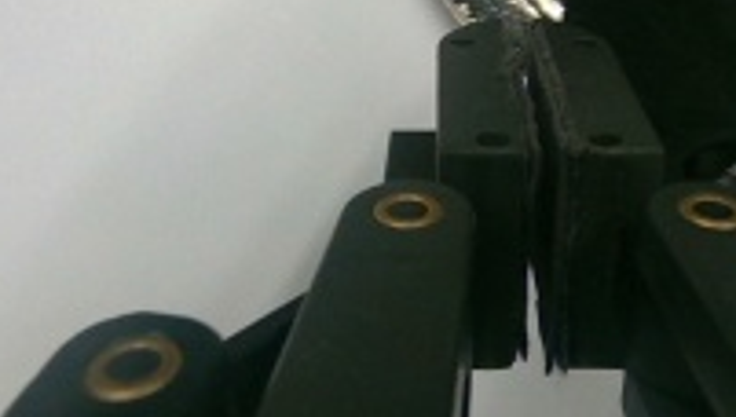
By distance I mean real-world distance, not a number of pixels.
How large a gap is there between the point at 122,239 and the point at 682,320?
0.10m

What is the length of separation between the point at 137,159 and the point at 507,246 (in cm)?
7.9

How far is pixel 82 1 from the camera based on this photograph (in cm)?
15.5

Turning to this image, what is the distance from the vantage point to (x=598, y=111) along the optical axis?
0.286 ft

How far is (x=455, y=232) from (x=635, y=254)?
20 mm

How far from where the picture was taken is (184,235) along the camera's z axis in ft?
0.44

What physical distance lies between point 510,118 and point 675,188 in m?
0.02

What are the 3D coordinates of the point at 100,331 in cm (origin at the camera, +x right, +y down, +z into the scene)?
(-2.1, 1.0, 6.8)

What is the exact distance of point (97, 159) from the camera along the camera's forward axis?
142mm

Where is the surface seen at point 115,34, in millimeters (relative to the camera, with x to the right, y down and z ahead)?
(-46, -33, 151)

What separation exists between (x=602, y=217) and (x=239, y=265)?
6.7cm

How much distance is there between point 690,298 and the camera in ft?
0.21

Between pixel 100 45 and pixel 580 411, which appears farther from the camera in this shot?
pixel 100 45

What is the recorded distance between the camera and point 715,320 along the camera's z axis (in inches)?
2.37

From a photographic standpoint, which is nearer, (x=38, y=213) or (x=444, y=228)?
(x=444, y=228)

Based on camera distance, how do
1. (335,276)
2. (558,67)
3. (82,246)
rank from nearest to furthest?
(335,276)
(558,67)
(82,246)

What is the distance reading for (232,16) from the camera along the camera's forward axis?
0.492 feet

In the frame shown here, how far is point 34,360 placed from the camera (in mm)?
130

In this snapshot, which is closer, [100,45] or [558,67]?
[558,67]

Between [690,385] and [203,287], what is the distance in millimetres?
83

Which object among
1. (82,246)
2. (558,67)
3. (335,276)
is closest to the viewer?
(335,276)

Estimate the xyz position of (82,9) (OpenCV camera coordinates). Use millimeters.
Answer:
(-53, -38, 154)

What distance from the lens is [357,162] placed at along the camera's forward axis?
0.14m
